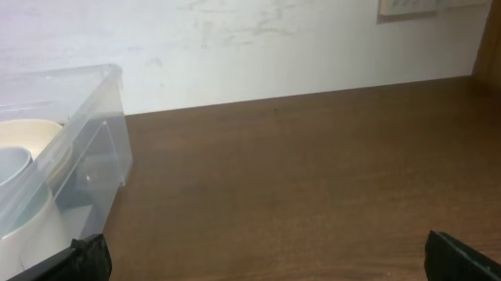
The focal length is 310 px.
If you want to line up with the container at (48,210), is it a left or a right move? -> Looks like left.
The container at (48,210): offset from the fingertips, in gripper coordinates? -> Shift 148 mm to the left, 66 mm down and 102 mm forward.
